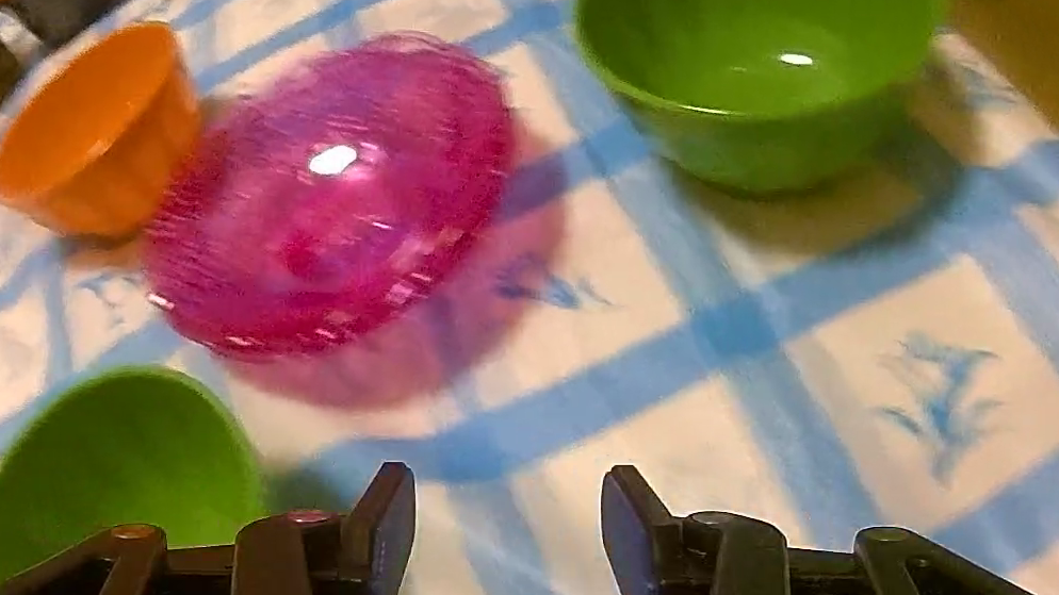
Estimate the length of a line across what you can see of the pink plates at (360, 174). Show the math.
True size ≈ 18.2 cm
Endpoints: (179, 332), (486, 66)
Apparent size = sqrt((486 - 179)^2 + (332 - 66)^2) = 406 px
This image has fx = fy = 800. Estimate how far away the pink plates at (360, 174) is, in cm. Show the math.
Depth = focal length * true size / apparent size = 800 * 18.2 / 406 = 35.9 cm
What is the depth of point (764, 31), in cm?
35.0
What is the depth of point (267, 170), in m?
0.404
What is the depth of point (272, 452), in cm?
32.0
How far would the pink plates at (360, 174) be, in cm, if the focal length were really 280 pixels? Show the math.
Depth = focal length * true size / apparent size = 280 * 18.2 / 406 = 12.6 cm
